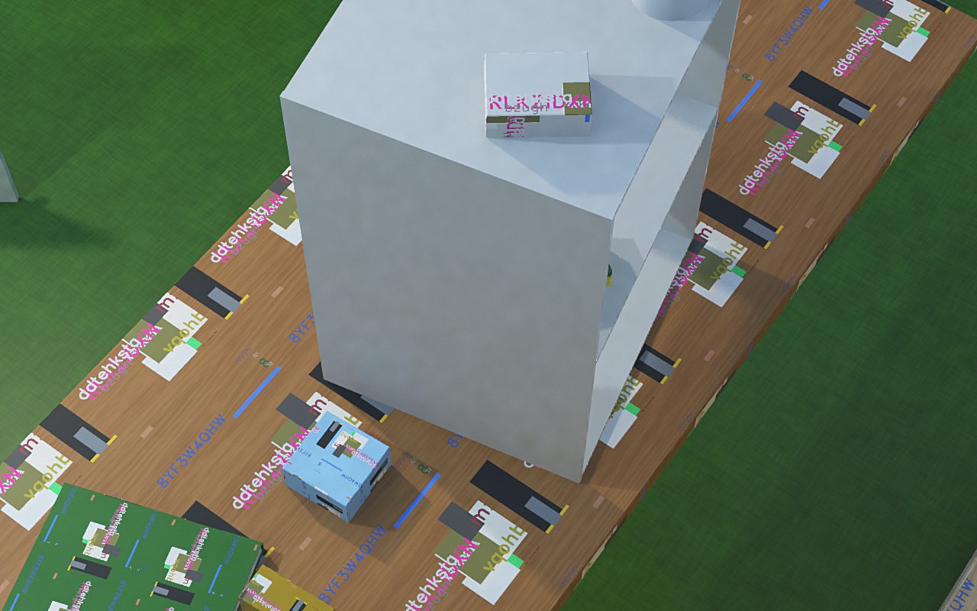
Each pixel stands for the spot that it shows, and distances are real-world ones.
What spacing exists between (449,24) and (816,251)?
68.2 centimetres

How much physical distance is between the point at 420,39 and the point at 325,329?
0.420m

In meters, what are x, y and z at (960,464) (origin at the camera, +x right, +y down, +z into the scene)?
(0.791, 0.267, 2.870)

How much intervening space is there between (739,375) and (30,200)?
1.321 meters

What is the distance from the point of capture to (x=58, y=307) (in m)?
3.015

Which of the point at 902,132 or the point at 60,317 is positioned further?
the point at 60,317

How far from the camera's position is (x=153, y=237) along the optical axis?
10.144 feet

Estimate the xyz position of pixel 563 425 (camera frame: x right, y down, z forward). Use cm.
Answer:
(7.9, 12.6, 179.5)

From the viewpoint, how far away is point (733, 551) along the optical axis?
2.786 meters

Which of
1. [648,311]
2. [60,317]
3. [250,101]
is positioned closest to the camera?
[648,311]

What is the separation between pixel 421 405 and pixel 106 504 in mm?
358

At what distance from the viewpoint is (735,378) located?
2952mm

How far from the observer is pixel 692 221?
6.632ft

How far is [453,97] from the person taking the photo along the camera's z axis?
151.4 cm

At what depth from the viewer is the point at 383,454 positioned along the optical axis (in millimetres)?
1860

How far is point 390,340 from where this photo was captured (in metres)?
1.806

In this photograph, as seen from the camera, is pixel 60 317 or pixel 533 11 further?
pixel 60 317

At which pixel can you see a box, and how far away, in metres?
[336,466], 1.853 metres
